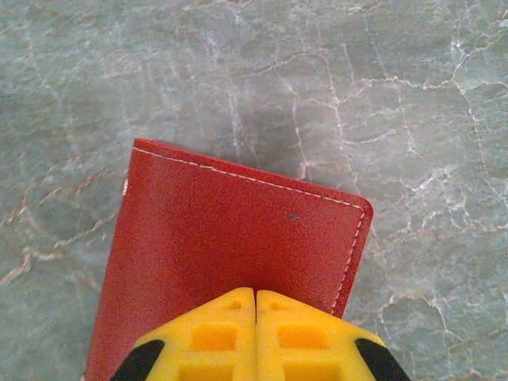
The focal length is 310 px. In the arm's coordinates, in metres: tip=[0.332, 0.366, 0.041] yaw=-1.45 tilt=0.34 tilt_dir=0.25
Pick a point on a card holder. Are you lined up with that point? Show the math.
Card holder: pixel (239, 247)
Spot straight below the gripper: (260, 283)
Error right in the picture ≈ -0.008 m
Error up in the picture ≈ 0.012 m
Picture right, in the arm's axes = (cos(yaw), sin(yaw)) = (cos(-1.45), sin(-1.45)) = (0.121, -0.993)
Picture up, in the arm's axes = (-sin(yaw), cos(yaw)) = (0.993, 0.121)
Move = error right × picture right + error up × picture up = -0.008 × (0.121, -0.993) + 0.012 × (0.993, 0.121) = (0.011, 0.009) m
New position = tip + move = (0.332, 0.366) + (0.011, 0.009) = (0.343, 0.375) m
Length of the move = √(0.011² + 0.009²) = 0.014 m
Lined up (within 0.02 m)? 0.014 < 0.02, so yes
